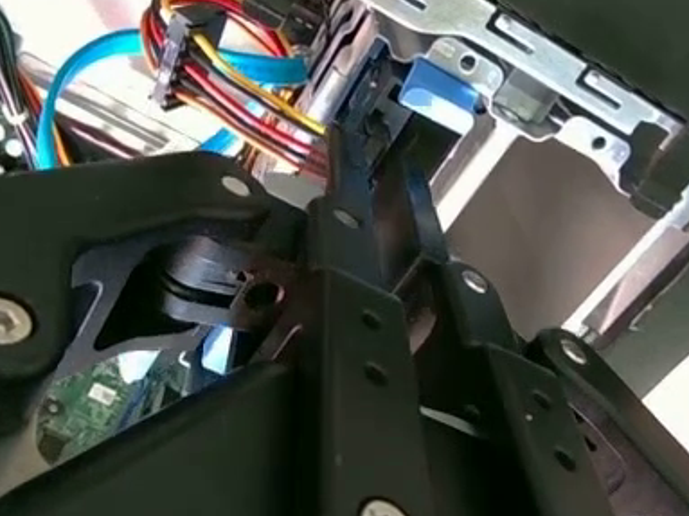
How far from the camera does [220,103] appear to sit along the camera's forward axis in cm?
15.7

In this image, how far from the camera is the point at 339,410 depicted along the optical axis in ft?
0.247

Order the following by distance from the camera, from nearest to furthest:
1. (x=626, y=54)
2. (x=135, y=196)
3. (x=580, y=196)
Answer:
(x=135, y=196) < (x=626, y=54) < (x=580, y=196)

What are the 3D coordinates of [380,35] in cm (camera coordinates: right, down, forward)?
(0.8, -5.2, 16.3)

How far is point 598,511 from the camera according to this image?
0.081 meters

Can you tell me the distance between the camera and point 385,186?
0.159 meters

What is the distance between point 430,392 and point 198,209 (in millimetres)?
45

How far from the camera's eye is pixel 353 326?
0.293ft

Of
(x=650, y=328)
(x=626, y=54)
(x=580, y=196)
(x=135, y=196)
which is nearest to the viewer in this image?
(x=135, y=196)

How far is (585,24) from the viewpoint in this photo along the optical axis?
134 mm

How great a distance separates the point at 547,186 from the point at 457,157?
0.326 ft

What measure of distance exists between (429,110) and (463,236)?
0.168m

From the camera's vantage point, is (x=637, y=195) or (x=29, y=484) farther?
(x=637, y=195)

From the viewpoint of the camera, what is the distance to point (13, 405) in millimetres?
68

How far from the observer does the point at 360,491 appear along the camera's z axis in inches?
2.67

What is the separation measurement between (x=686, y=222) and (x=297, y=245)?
3.80 inches

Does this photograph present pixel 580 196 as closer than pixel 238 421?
No

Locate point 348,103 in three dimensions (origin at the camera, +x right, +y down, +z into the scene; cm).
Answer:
(0.1, -3.8, 17.3)

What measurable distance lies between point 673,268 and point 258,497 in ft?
0.411

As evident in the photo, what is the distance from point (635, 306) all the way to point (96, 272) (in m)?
0.128

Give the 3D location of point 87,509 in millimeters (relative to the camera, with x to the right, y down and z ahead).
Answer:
(-22, 22, 61)

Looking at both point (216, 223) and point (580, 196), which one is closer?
point (216, 223)

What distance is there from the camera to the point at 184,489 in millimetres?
67
